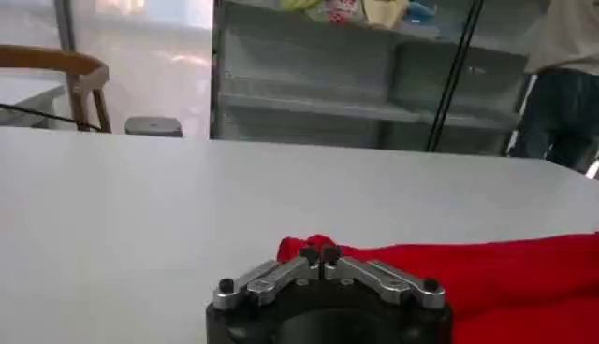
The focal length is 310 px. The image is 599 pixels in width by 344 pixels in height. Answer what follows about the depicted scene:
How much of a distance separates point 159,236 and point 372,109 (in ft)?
4.027

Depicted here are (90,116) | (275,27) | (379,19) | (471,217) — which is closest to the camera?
(471,217)

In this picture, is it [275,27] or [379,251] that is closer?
[379,251]

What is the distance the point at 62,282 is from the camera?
230 mm

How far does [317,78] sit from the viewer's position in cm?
160.7

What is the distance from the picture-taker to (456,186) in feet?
1.730

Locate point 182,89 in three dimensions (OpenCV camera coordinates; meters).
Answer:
(-0.653, -0.477, 1.695)

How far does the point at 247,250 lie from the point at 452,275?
7.57 inches

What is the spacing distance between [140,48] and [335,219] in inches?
65.15

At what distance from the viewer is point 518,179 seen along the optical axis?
1.995ft

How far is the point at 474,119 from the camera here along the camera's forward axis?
4.978 feet

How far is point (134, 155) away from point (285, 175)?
22.2 centimetres

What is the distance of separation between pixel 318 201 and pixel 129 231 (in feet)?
0.719

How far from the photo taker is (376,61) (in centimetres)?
163.8

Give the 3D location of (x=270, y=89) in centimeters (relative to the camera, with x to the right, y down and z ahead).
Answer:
(-13.7, -39.0, 138.9)

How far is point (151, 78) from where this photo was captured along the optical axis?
1651mm

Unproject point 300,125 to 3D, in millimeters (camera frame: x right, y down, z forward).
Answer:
(2, -269, 1663)

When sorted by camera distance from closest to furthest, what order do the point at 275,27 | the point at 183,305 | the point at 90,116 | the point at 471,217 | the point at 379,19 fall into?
the point at 183,305
the point at 471,217
the point at 379,19
the point at 275,27
the point at 90,116

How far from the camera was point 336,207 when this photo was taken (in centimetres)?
40.0

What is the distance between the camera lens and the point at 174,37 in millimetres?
1588

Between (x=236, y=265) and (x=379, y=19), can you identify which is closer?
(x=236, y=265)

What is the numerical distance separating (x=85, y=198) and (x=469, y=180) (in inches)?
23.14

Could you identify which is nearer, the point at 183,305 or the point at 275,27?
the point at 183,305
